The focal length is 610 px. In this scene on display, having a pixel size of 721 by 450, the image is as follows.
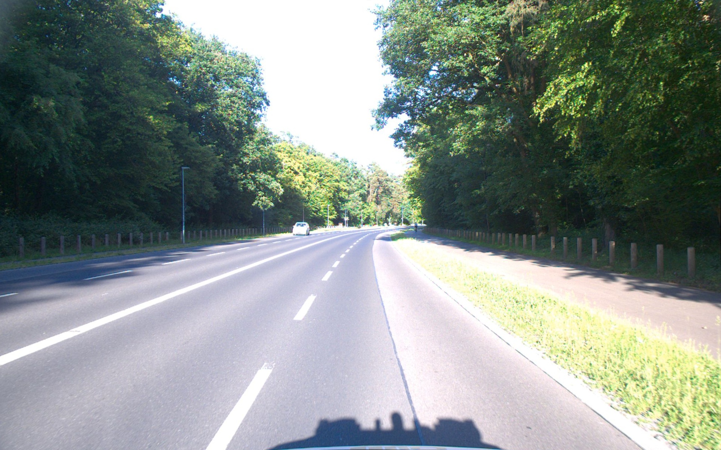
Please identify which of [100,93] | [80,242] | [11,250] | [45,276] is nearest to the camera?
[45,276]

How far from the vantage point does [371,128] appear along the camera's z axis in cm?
3687

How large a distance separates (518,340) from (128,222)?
3795 cm

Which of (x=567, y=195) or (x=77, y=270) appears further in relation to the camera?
(x=567, y=195)

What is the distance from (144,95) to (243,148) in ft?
68.1

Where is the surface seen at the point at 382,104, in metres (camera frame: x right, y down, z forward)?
(0.98, -6.83, 37.10)

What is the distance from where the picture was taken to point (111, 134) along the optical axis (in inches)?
1388

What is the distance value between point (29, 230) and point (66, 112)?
5.69 metres

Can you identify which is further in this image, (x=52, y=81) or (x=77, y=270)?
(x=52, y=81)

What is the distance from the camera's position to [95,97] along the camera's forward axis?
35.7 meters

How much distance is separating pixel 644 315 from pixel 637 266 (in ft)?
30.3

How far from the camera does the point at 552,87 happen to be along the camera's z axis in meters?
18.5

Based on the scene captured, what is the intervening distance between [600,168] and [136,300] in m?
15.7

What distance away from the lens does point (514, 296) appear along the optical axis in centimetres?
1188

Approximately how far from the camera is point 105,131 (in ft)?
134

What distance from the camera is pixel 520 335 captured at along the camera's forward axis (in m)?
8.43

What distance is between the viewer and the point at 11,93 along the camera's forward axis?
28.7 m

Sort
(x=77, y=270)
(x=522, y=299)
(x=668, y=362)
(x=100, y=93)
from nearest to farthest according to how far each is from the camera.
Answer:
(x=668, y=362) → (x=522, y=299) → (x=77, y=270) → (x=100, y=93)

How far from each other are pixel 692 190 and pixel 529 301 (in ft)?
31.6

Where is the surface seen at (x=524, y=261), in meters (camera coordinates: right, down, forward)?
(6.11, 1.48, 23.45)

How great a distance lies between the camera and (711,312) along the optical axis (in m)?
10.3

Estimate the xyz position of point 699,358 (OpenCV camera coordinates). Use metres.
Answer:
(3.60, 1.41, 6.54)

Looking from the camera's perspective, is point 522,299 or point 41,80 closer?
point 522,299
